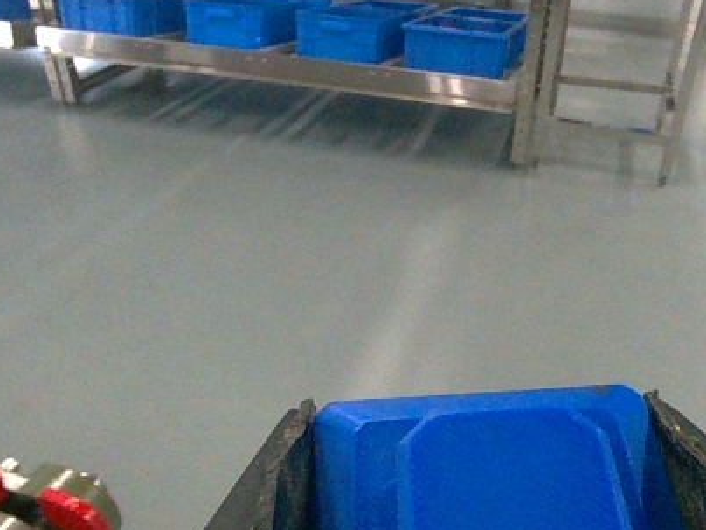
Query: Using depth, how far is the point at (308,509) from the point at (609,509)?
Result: roughly 3.4 cm
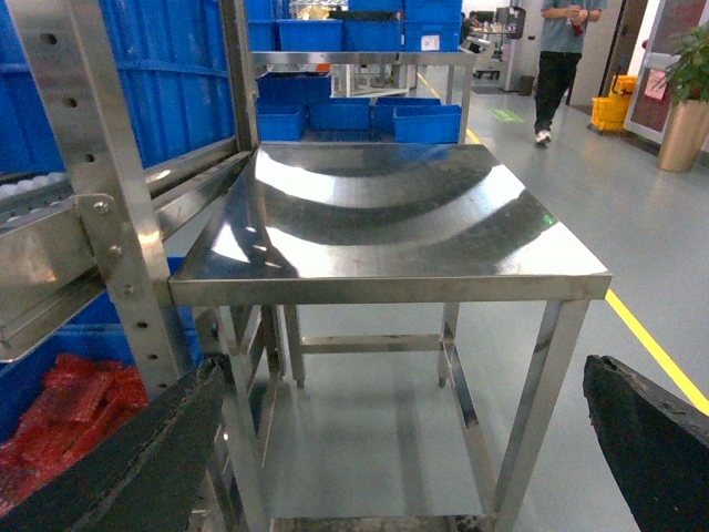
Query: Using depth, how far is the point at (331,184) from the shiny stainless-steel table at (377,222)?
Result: roughly 19.3 cm
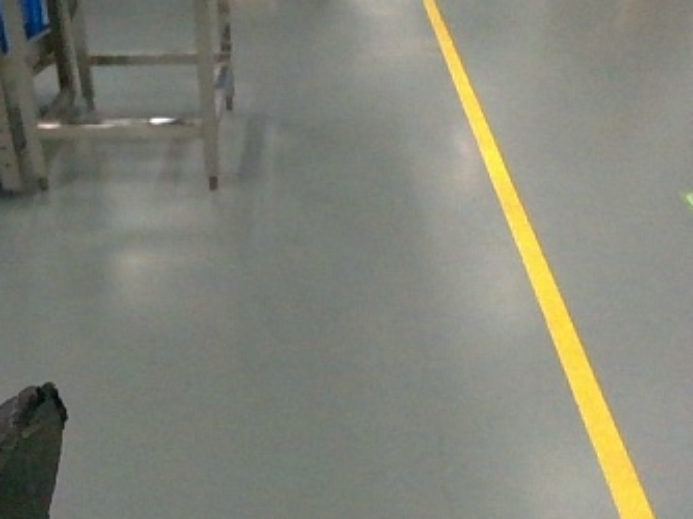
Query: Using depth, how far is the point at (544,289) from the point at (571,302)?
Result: roughly 6.8 cm
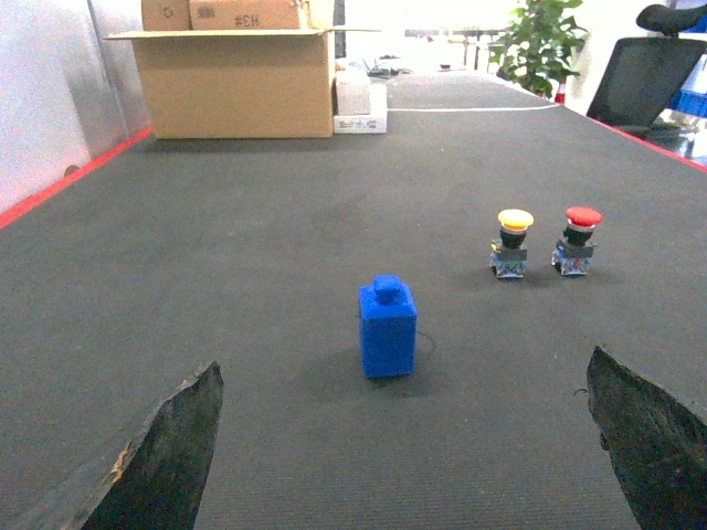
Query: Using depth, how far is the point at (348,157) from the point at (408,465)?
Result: roughly 78.3 cm
